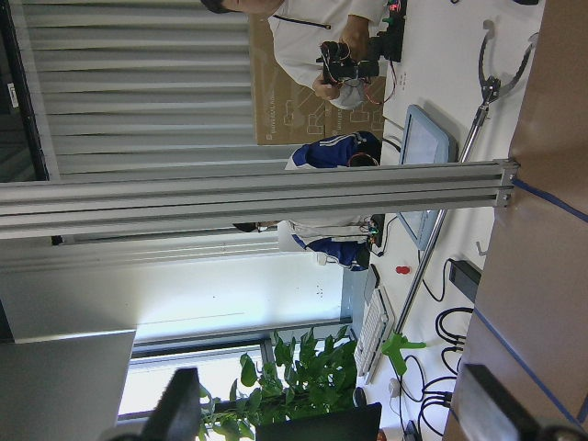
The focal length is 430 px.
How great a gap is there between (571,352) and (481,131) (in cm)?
42.5

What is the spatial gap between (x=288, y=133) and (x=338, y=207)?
2499mm

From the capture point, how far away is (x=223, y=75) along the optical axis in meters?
3.240

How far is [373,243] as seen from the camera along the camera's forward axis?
4.562 ft

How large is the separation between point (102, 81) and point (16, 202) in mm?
3032

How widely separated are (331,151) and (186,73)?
198.2cm

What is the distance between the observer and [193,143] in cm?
338.6

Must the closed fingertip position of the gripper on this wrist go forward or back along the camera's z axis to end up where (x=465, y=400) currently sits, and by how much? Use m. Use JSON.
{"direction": "back", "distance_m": 0.021}

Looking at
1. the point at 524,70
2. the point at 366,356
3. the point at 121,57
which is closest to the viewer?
the point at 524,70

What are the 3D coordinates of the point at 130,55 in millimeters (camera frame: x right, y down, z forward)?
(-1202, -1196, 3091)

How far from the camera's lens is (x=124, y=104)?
319.9 cm

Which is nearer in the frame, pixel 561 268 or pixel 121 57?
pixel 561 268

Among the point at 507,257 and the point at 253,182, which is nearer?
the point at 253,182

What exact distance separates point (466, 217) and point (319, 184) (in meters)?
0.448

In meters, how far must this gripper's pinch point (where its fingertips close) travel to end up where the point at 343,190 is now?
0.410

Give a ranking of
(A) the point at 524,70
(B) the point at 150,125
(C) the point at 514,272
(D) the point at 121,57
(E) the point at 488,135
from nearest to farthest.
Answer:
1. (C) the point at 514,272
2. (A) the point at 524,70
3. (E) the point at 488,135
4. (D) the point at 121,57
5. (B) the point at 150,125

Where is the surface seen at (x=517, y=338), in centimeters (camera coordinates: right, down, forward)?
(32.5, 17.3, 62.5)

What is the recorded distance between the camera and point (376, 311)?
136.4 centimetres

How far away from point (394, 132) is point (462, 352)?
0.642 meters

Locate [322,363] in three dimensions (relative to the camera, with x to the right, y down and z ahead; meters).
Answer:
(0.183, 1.005, 3.007)

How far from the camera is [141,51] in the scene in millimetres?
3091

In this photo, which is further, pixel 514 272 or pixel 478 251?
pixel 478 251

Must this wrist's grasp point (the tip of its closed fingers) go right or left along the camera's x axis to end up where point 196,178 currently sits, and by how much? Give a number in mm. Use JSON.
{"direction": "left", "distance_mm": 134}

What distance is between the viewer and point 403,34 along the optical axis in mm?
1097

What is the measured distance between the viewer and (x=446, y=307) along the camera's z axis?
0.973 meters

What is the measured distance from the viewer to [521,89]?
0.685 meters

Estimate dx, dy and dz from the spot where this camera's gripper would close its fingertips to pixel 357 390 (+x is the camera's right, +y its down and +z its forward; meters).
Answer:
(0.228, 0.603, 1.496)
